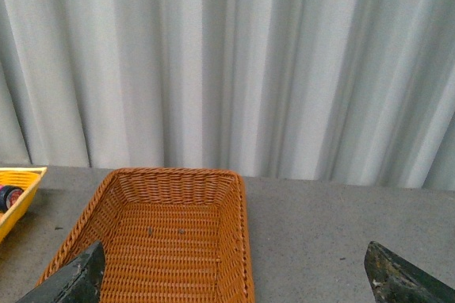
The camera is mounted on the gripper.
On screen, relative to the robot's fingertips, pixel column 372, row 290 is lower.
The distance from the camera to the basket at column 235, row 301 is 36.2 centimetres.
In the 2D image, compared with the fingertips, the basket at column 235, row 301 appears lower.
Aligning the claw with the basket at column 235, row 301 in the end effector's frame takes 2.9 centimetres right and 23.4 centimetres down.
